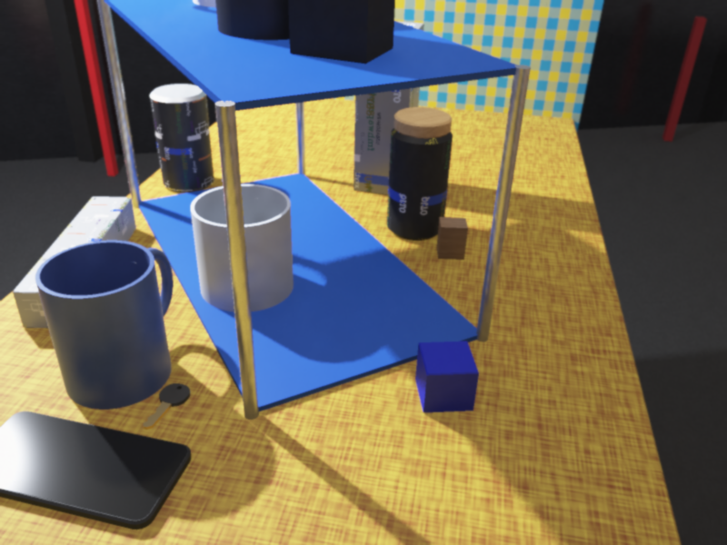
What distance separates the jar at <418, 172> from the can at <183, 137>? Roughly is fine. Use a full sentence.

The distance of the jar at <418, 172> from the can at <183, 137> is about 301 mm.

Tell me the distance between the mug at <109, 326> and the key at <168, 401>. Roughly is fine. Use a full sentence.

The distance separating the mug at <109, 326> and the key at <168, 401> is roughly 79 mm.

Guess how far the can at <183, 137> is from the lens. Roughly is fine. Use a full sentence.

From where the picture was taken, the can at <183, 137> is about 797 mm away.

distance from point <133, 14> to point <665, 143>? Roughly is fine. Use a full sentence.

The vector from point <133, 14> to point <665, 143> has a length of 3259 mm.

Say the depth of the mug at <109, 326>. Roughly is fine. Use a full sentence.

By my estimate, the mug at <109, 326> is 465 mm from the camera.

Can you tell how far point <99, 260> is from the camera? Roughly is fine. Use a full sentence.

The picture puts point <99, 260> at a depth of 522 mm.

